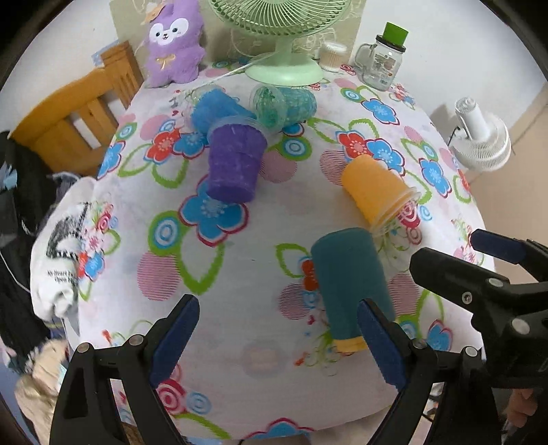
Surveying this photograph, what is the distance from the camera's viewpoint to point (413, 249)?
0.24 metres

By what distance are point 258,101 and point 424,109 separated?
28.98 inches

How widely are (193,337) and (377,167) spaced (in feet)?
0.90

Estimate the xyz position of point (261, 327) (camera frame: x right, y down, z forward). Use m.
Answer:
(-0.015, 0.091, 0.202)

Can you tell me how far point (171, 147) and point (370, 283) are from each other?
31.9cm

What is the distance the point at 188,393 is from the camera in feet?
0.56

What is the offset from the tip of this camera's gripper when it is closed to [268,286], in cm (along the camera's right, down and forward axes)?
(-0.8, 1.5, 8.6)

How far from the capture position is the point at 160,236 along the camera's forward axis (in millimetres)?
226

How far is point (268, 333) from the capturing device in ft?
0.66

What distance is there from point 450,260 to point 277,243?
0.18 m

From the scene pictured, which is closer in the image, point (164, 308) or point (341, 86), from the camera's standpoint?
point (164, 308)

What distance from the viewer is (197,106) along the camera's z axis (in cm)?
22.2

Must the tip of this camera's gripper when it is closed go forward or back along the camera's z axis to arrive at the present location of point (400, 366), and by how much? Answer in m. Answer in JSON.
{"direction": "back", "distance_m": 0.071}

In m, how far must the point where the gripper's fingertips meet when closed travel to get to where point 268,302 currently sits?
0.09

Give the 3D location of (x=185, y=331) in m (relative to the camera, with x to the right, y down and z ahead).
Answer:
(-0.046, 0.046, 0.092)

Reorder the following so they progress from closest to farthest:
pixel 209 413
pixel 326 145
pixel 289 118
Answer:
pixel 209 413, pixel 289 118, pixel 326 145

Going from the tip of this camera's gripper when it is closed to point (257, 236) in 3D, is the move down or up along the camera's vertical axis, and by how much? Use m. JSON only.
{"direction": "up", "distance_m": 0.038}

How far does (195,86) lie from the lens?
331 millimetres

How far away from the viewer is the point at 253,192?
21.5cm

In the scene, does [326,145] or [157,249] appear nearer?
[157,249]

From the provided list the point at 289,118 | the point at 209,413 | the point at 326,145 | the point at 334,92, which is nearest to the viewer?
the point at 209,413

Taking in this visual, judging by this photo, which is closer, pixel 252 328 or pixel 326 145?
pixel 252 328

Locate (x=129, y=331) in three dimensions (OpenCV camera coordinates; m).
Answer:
(-0.172, 0.109, 0.185)

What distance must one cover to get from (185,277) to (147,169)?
0.18m

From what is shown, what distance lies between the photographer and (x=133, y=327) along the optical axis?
18.8 cm

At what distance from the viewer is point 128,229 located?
22.5 cm

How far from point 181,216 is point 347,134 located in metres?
0.28
